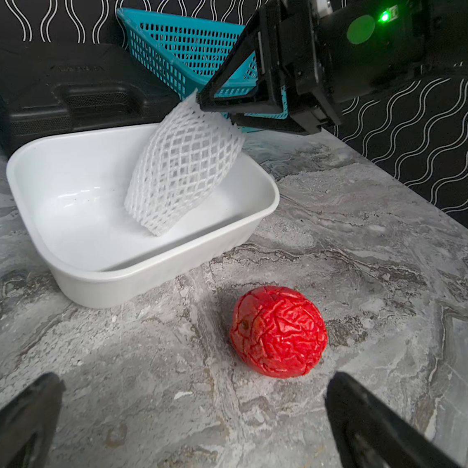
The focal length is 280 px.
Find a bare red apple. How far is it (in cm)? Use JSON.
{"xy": [277, 332], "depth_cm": 19.5}
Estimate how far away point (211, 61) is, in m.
0.619
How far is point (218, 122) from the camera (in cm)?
25.5
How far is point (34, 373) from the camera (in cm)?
19.4
